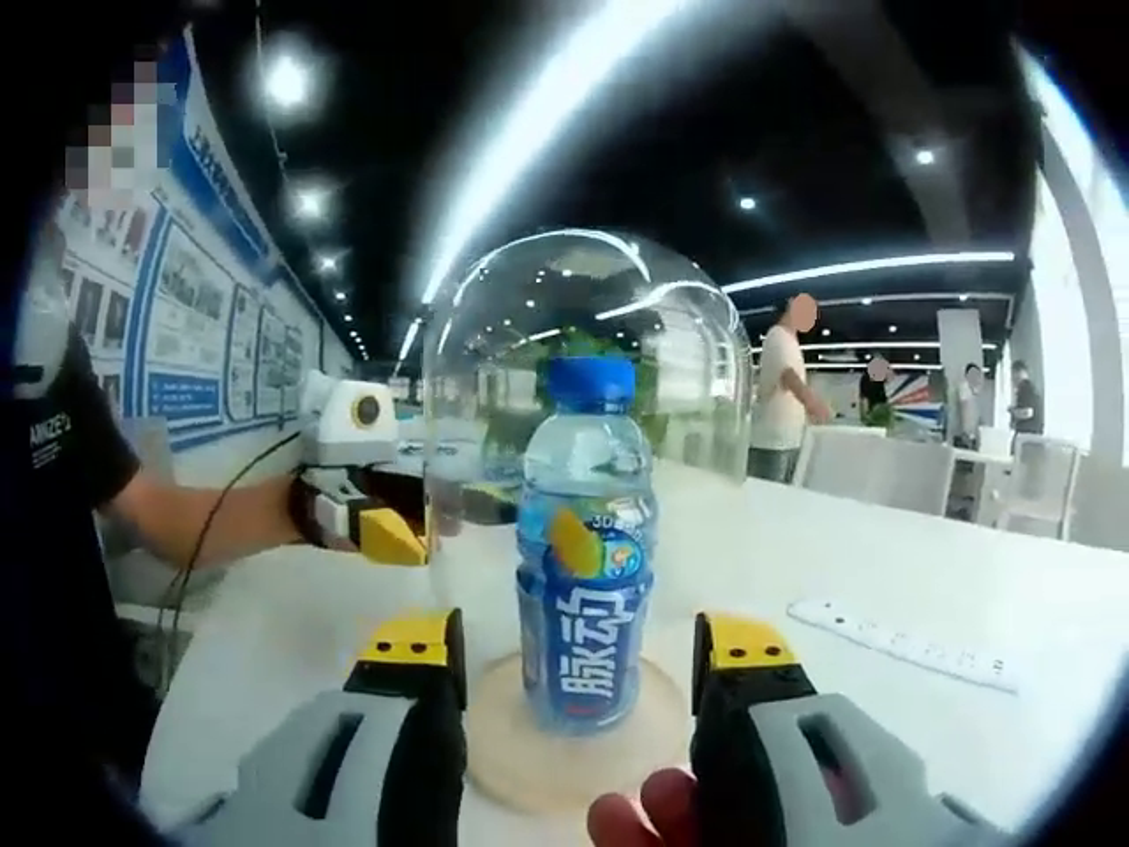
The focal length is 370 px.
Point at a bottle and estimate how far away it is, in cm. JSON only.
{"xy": [586, 512], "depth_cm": 15.1}
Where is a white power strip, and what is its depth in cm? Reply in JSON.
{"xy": [849, 627], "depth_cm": 26.2}
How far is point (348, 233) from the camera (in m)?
2.875
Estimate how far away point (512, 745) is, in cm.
15.1
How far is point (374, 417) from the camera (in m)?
0.261
